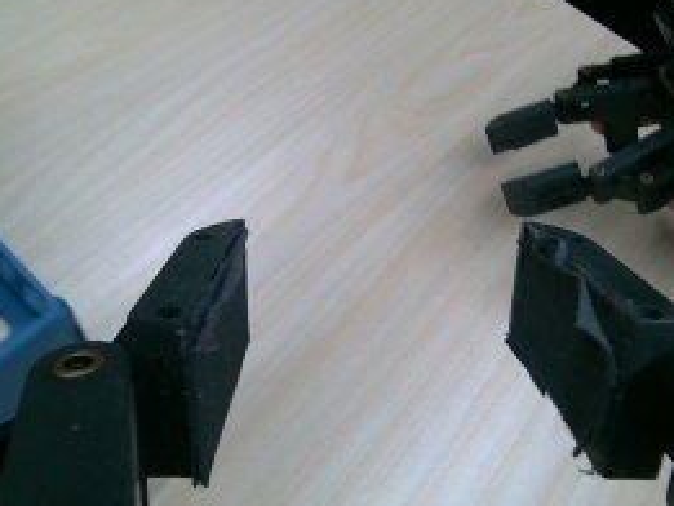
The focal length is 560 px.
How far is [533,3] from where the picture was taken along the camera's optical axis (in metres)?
0.475

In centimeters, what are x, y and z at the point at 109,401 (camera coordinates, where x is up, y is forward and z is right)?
(-1.6, 6.1, -2.5)

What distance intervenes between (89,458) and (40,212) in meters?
0.282

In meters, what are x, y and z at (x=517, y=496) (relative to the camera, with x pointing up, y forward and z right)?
(-0.118, 0.273, 0.087)

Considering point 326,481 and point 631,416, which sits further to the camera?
point 326,481

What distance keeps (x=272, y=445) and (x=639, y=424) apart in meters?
0.213

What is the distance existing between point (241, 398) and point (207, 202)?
114 mm

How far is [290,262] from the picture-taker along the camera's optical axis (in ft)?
1.023

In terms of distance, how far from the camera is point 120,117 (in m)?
0.338

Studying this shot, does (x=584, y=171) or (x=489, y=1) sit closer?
(x=584, y=171)

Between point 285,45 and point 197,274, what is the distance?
0.350 m

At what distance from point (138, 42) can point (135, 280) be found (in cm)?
17.7

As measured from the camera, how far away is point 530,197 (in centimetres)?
29.1

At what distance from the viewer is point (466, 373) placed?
0.984 feet

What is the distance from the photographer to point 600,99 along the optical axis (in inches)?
12.10

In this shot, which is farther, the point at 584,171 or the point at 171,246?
the point at 584,171

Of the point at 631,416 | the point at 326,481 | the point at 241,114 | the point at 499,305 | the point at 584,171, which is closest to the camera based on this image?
the point at 631,416

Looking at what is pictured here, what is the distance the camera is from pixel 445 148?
0.375 metres

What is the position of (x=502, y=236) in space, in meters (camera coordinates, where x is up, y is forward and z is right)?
(0.011, 0.348, 0.102)

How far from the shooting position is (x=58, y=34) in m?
0.362

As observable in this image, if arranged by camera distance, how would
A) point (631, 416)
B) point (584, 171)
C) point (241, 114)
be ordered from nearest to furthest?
point (631, 416) < point (241, 114) < point (584, 171)

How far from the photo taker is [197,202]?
1.046 feet

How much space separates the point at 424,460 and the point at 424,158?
188 millimetres
